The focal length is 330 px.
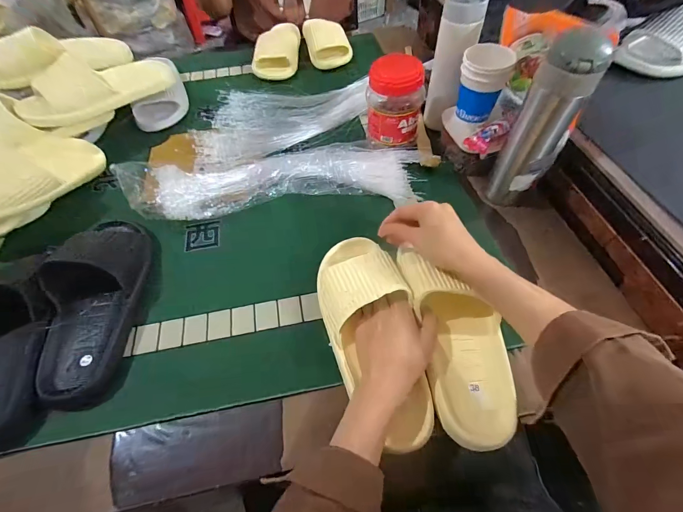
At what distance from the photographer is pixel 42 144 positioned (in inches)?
20.74

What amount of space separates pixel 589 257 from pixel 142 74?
86.3 centimetres

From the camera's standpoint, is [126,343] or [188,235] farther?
[188,235]

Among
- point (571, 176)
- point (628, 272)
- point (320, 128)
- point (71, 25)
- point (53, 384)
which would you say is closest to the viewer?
point (53, 384)

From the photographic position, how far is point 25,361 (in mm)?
384

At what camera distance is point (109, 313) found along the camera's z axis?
42.0cm

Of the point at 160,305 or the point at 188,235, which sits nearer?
the point at 160,305

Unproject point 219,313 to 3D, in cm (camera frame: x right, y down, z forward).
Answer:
(-16.4, 7.8, 43.9)

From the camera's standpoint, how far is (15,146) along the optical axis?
493 millimetres

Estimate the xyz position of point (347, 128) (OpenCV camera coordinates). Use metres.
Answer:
(0.012, -0.253, 0.645)

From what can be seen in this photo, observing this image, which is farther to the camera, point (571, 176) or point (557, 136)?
point (571, 176)

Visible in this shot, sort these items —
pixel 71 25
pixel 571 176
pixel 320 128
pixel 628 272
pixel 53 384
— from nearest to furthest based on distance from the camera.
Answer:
pixel 53 384, pixel 628 272, pixel 571 176, pixel 320 128, pixel 71 25

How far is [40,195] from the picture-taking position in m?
0.520

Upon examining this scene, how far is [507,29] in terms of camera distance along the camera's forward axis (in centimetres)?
47.7

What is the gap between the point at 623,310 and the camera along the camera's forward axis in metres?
0.400

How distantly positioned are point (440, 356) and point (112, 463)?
0.372 meters

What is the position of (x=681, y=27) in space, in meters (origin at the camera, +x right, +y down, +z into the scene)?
(0.527, -0.355, 0.506)

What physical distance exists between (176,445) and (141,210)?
0.328m

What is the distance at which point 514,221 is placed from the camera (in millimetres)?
495

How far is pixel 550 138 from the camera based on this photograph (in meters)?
0.433

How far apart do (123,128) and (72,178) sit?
148mm

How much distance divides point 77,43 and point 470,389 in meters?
0.902

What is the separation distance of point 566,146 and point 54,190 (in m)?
0.807
